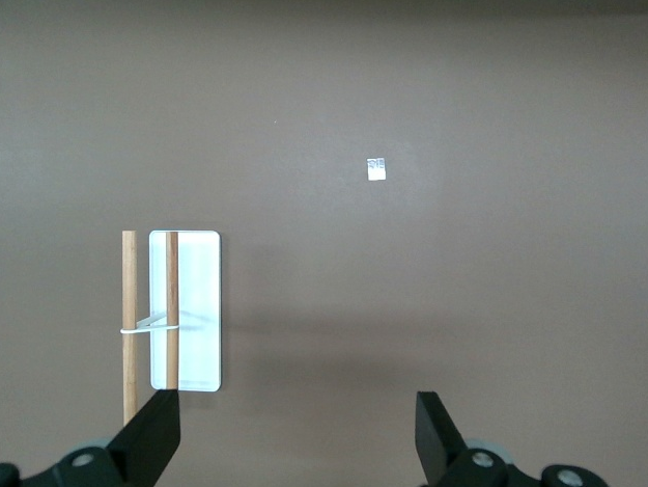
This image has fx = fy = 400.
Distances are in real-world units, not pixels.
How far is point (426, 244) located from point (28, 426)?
Roughly 0.672 metres

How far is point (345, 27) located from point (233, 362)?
Roughly 0.512 metres

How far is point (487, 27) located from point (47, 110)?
Roughly 0.654 metres

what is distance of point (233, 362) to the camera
Roughly 0.596 metres

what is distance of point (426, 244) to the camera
Roughly 0.574 metres

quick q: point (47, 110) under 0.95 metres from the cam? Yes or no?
Yes

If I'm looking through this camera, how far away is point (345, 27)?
Roughly 0.570 metres

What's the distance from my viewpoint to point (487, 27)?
Roughly 0.559 metres

